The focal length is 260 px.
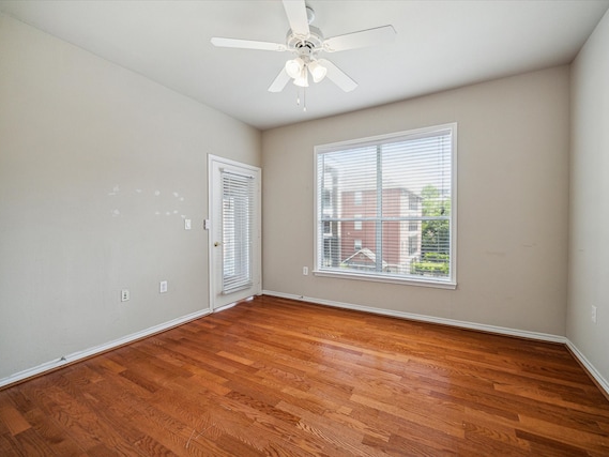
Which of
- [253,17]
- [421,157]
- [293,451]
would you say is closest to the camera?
[293,451]

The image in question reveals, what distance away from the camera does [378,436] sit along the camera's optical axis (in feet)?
4.68

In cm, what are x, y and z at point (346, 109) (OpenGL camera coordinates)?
(58, 161, -347)

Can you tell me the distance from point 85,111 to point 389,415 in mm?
3397

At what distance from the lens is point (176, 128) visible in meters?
3.10

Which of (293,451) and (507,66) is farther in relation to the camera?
(507,66)

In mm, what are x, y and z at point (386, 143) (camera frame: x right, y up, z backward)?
(1097, 1115, -3351)

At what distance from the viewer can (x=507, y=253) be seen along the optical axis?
259 cm

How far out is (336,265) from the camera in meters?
3.80

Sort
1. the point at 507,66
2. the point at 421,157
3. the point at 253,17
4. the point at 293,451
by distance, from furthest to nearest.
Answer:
the point at 421,157
the point at 507,66
the point at 253,17
the point at 293,451

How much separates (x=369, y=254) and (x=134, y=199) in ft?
9.29

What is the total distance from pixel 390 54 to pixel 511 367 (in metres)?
2.87

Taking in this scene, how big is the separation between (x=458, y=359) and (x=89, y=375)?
3042 mm

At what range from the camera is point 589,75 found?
1980mm

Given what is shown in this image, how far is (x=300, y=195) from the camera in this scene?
13.1 feet

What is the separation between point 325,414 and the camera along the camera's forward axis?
5.26 feet

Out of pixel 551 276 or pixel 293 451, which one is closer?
pixel 293 451

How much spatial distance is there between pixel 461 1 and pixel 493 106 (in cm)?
132

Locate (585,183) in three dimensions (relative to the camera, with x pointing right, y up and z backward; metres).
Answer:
(2.34, 0.37, -2.02)

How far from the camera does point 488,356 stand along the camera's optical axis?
2.19 meters

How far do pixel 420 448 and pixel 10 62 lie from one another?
373cm

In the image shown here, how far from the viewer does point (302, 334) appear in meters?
2.78

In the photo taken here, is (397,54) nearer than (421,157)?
Yes
